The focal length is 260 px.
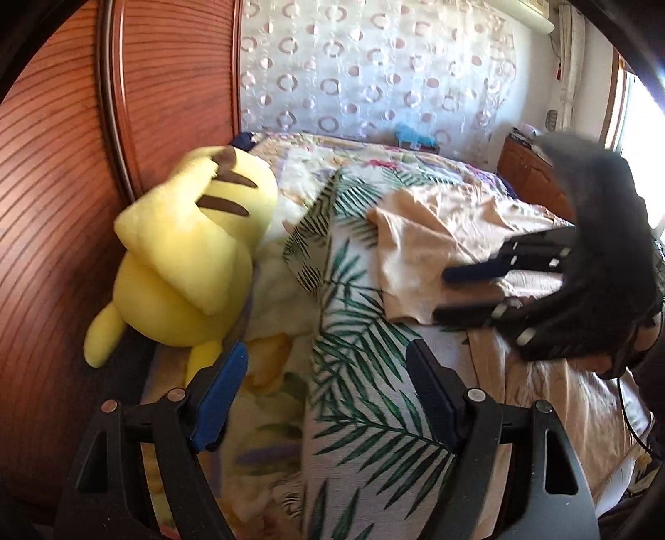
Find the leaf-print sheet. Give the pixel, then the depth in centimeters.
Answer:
(357, 373), 14.8 centimeters

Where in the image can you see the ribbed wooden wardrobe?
[62, 166]

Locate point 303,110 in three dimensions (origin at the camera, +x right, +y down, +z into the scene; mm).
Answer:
(-171, -1268, 1622)

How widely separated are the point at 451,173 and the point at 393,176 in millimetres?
994

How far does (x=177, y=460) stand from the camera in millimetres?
47

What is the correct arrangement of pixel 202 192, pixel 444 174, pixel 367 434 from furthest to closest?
pixel 444 174, pixel 202 192, pixel 367 434

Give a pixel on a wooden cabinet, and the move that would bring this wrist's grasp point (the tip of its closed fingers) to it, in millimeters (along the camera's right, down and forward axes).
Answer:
(528,174), offset (1570, -853, 1270)

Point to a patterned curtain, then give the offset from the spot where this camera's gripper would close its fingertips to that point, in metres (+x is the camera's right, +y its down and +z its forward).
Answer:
[373,70], offset (0.345, -1.540, 1.241)

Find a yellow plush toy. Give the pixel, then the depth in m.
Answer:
[186, 254], 0.263 m

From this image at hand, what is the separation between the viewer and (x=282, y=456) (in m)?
0.291

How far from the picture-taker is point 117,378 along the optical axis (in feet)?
0.911

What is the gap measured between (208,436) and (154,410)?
0.020m

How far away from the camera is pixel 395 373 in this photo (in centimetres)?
15.1

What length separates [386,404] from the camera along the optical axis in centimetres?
13.6

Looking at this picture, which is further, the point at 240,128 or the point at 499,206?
the point at 240,128

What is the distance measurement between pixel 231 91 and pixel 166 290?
3.094 ft

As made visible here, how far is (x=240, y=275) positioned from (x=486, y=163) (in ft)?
7.554

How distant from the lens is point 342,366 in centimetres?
15.1

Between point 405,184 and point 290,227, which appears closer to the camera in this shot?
point 405,184

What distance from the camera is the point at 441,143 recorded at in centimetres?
170.9

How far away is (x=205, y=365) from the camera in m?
0.321

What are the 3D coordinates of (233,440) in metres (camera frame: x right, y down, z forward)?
(-0.133, 0.230, 0.299)

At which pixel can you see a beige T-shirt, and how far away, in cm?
(419,254), 22.5 cm
